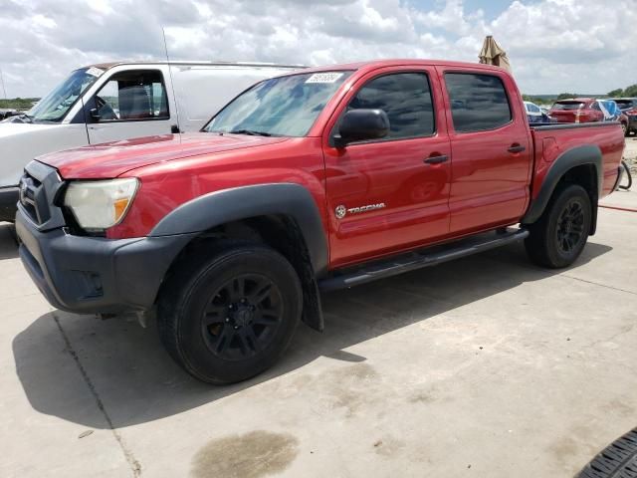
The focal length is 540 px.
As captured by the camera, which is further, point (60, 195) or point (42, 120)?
point (42, 120)

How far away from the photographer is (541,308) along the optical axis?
4035 mm

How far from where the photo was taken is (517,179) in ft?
14.2

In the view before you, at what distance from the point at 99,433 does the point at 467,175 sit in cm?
290

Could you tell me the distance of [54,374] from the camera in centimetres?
321

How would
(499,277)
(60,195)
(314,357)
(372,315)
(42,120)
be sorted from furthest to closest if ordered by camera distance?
(42,120) → (499,277) → (372,315) → (314,357) → (60,195)

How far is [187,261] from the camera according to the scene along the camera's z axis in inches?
111

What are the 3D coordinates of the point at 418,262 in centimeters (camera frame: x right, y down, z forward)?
(70, 16, 374)

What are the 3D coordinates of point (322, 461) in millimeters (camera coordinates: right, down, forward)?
(20, 991, 2389)

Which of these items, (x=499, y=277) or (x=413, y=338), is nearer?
(x=413, y=338)

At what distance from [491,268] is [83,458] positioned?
3840 mm

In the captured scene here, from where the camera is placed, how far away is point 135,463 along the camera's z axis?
7.91 feet

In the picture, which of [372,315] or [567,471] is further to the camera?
[372,315]

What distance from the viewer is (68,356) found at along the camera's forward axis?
11.3ft

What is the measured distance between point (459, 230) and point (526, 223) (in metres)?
0.96

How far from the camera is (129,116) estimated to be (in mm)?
6594

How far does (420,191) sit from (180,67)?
4576 millimetres

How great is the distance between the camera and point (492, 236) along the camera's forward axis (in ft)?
14.8

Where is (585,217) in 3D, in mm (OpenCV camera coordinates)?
(2503, -200, 5023)

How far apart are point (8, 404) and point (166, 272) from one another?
1151 millimetres

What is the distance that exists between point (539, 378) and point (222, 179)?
2074mm

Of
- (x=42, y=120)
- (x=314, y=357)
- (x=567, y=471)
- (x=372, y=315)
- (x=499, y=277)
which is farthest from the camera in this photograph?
(x=42, y=120)

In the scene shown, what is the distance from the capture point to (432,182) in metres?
3.71
